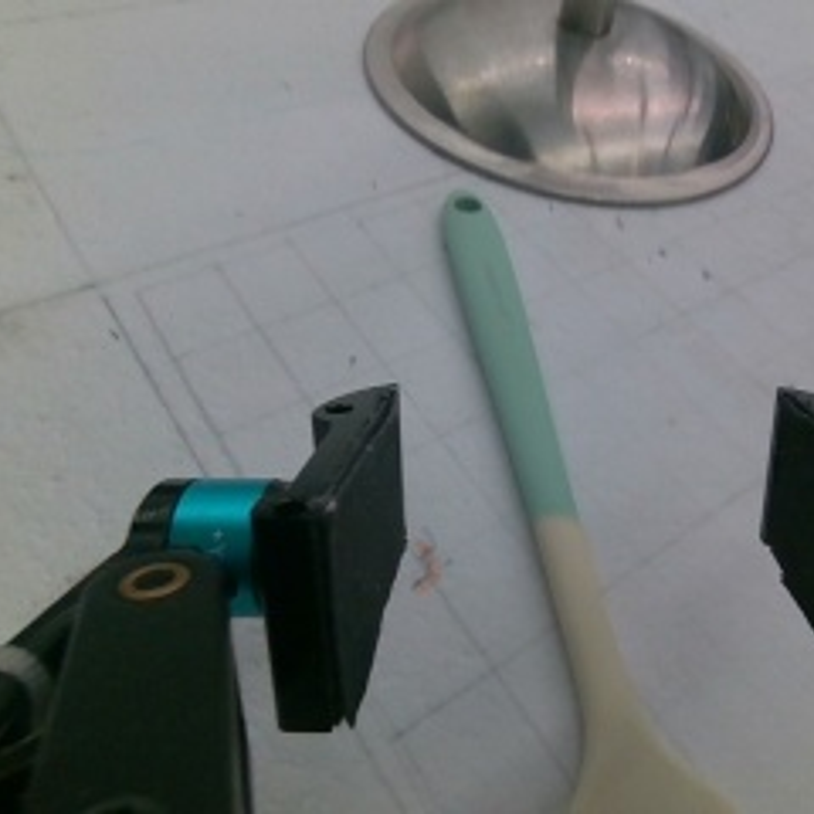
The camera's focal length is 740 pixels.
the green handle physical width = 1.4 cm
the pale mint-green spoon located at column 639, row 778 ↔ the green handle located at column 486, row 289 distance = 11.8 cm
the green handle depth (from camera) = 19.1 cm
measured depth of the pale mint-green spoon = 12.7 cm
